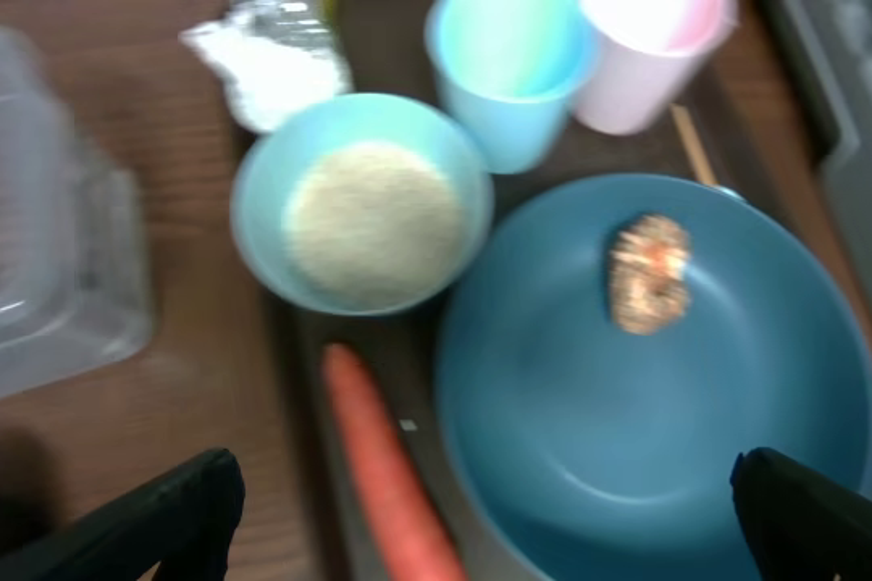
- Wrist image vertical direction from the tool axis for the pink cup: Up
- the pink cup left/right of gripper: Right
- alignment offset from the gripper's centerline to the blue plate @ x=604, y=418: Right: 2.3 in / down: 4.2 in
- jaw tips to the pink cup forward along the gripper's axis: 10.3 in
